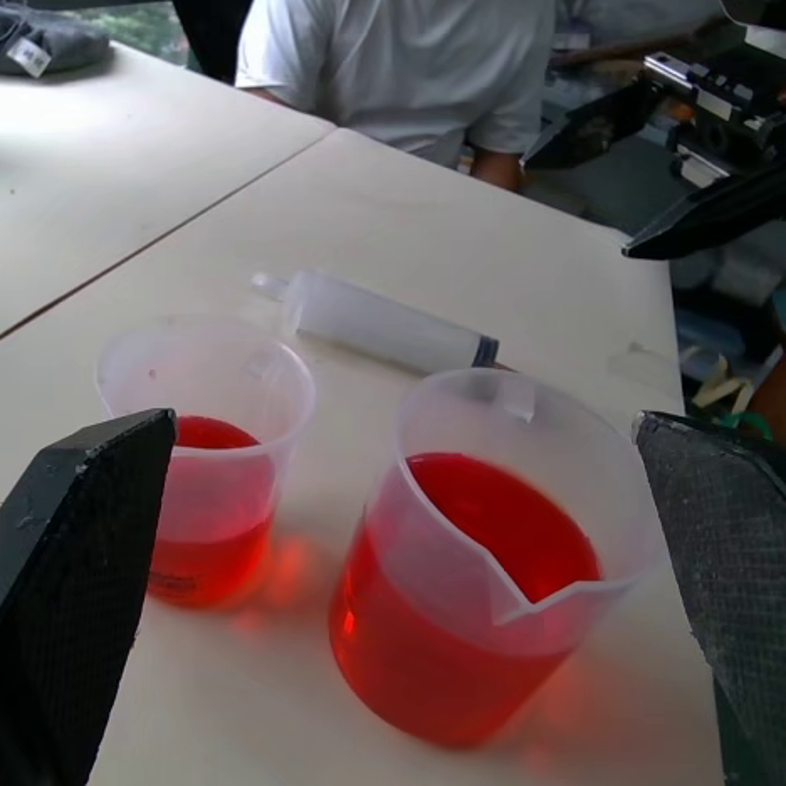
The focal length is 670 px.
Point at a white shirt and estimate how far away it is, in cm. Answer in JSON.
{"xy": [393, 56], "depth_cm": 96.6}
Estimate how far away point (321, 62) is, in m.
0.96
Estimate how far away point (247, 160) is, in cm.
60.9
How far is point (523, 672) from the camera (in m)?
0.21
